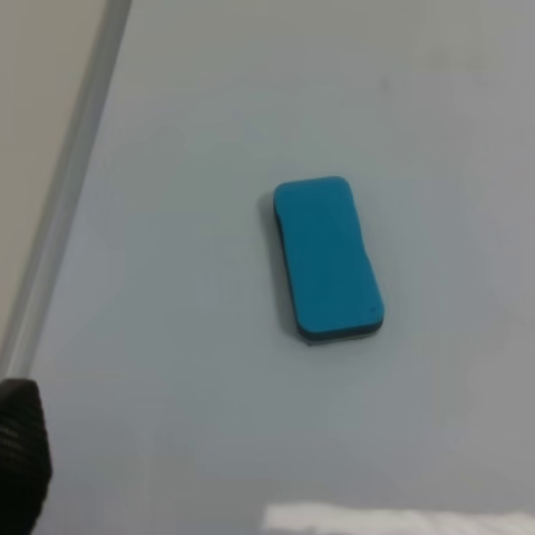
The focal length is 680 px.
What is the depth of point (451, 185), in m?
0.43
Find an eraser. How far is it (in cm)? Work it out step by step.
Location: (329, 260)
Edges: (285, 267), (365, 250)
Span in the image = √((365 - 285)² + (267 - 250)²) = 82 px
Physical span ≈ 4.5 cm
Distance = focal length · physical span / span in the image = 680 · 4.5 / 82 = 37.3 cm
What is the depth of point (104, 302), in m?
0.39
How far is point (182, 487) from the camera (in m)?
0.32
